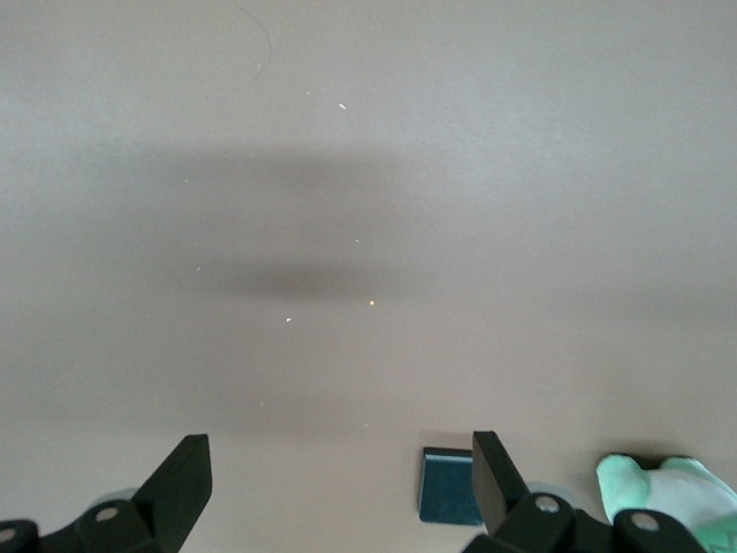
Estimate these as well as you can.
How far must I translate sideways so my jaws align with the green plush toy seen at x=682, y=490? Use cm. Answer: right: 28.8
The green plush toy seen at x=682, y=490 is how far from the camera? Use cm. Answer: 39.1
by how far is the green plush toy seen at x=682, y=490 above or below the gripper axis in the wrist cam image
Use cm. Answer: down: 15.3
